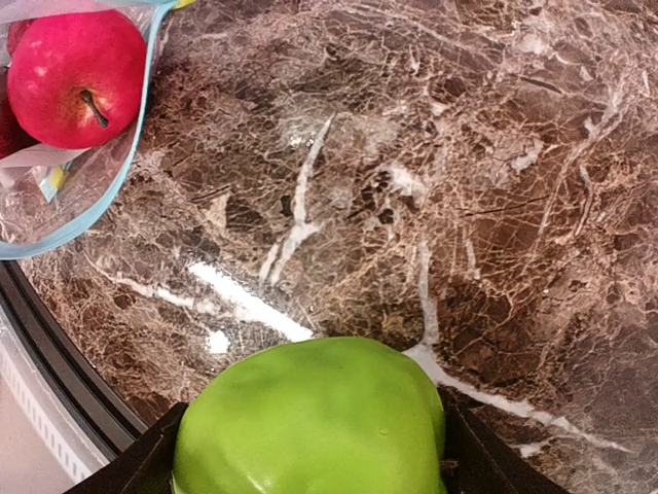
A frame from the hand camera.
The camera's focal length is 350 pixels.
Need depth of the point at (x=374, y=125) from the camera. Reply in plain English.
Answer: The camera is separated from the point at (x=374, y=125) by 5.0 in.
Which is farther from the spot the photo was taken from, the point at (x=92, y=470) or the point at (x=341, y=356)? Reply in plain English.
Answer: Between the point at (x=92, y=470) and the point at (x=341, y=356), the more distant from the lens is the point at (x=92, y=470).
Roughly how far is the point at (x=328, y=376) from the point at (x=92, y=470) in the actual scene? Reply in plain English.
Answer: The point at (x=328, y=376) and the point at (x=92, y=470) are 9.3 in apart.
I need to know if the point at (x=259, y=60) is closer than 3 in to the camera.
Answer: no
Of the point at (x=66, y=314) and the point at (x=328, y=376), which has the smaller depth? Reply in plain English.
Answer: Of the point at (x=66, y=314) and the point at (x=328, y=376), the shallower in depth is the point at (x=328, y=376).
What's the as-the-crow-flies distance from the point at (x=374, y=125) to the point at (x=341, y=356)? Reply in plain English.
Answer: As the crow flies, the point at (x=374, y=125) to the point at (x=341, y=356) is 3.5 in.
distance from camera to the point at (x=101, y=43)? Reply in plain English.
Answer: The estimated depth of the point at (x=101, y=43) from the camera is 4.7 in.
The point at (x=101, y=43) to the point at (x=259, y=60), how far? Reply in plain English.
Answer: Going straight from the point at (x=101, y=43) to the point at (x=259, y=60) covers 3.0 in.
